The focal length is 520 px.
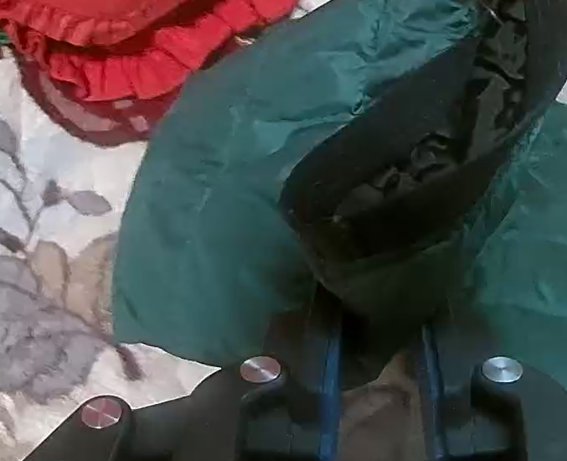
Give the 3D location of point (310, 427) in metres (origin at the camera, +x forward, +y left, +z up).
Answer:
(0.075, -0.003, -0.030)

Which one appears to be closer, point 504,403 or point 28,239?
point 504,403

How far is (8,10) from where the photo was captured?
31.4cm

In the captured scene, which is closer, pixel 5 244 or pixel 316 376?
pixel 316 376

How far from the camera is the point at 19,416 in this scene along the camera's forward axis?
0.246m

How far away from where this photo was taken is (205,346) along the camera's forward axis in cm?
13.6

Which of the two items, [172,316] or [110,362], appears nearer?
[172,316]

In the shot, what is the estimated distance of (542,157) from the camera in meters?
0.319

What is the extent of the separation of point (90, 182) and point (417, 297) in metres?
0.319

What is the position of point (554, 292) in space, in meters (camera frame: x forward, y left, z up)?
(0.240, -0.137, -0.036)

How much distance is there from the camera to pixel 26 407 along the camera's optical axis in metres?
0.249

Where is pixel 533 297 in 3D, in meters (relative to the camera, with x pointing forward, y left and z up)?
(0.239, -0.124, -0.037)

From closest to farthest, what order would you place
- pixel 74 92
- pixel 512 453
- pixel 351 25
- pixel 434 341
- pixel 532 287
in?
pixel 512 453 → pixel 434 341 → pixel 351 25 → pixel 532 287 → pixel 74 92

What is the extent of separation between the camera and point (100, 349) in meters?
0.269

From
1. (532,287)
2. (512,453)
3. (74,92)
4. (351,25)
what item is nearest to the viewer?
(512,453)

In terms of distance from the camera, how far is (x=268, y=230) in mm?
134

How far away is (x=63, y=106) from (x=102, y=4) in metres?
0.081

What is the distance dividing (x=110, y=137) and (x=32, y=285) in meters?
0.131

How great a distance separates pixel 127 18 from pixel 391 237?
33.6 cm

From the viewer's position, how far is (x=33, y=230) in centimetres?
32.9

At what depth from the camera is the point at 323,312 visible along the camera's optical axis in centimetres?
9.2

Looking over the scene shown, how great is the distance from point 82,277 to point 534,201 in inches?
11.03

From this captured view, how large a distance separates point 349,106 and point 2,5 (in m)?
0.311
